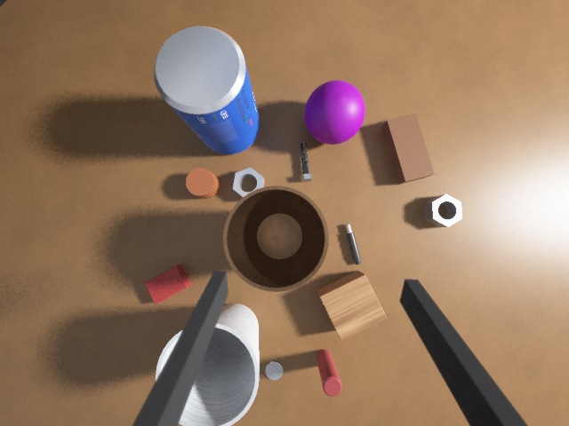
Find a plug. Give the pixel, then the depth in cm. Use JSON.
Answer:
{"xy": [353, 245], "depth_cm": 28.1}

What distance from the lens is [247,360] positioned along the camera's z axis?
0.25 m

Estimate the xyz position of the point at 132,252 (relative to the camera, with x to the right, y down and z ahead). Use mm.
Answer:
(-180, 47, 293)

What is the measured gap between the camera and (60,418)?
27.9 centimetres

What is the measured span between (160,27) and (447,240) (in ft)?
1.45

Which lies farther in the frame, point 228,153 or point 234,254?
point 228,153

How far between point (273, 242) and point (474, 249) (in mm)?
233

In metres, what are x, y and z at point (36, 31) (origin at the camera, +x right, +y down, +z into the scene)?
(-0.318, -0.232, 0.317)

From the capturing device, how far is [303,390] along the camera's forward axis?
0.911 feet

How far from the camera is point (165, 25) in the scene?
31.5cm

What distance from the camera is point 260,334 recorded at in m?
0.28

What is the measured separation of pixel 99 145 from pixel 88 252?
130 millimetres

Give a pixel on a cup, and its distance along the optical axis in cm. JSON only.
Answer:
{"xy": [276, 238], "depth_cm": 28.8}

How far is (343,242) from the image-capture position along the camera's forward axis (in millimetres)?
290

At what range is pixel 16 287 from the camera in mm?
291

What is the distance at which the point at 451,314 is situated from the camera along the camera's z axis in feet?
0.93

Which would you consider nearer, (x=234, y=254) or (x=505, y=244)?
(x=234, y=254)

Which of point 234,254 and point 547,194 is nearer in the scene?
point 234,254

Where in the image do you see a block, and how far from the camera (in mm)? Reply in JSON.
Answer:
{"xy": [351, 304], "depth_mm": 258}

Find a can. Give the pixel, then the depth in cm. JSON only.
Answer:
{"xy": [209, 87], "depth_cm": 19.2}

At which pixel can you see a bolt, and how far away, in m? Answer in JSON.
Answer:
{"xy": [305, 163], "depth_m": 0.289}

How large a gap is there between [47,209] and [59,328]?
14.1cm

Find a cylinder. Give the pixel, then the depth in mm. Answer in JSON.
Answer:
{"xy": [328, 374], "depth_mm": 232}
